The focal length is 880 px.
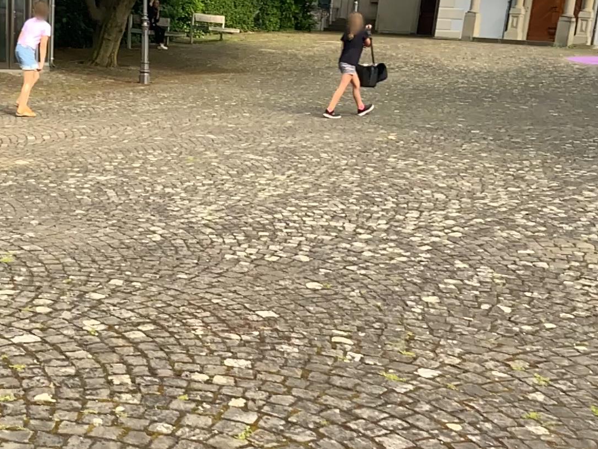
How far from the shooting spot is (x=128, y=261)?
15.6 feet

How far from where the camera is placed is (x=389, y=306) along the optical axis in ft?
14.4

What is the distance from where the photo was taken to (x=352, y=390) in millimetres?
3256

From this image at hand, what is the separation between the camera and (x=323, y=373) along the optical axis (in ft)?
11.2

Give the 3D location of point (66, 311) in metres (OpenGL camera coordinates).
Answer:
(-1.03, -0.38, -3.82)

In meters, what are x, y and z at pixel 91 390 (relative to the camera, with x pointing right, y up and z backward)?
(-0.71, -0.57, -2.96)

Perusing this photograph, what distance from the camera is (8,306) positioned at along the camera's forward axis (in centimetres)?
379

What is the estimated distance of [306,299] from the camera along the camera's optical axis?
4.42 m

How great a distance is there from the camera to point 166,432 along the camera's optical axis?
2698 mm

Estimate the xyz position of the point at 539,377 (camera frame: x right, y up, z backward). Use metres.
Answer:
(0.95, -0.61, -3.62)

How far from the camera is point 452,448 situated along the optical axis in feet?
9.33

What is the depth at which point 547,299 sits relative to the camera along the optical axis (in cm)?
475
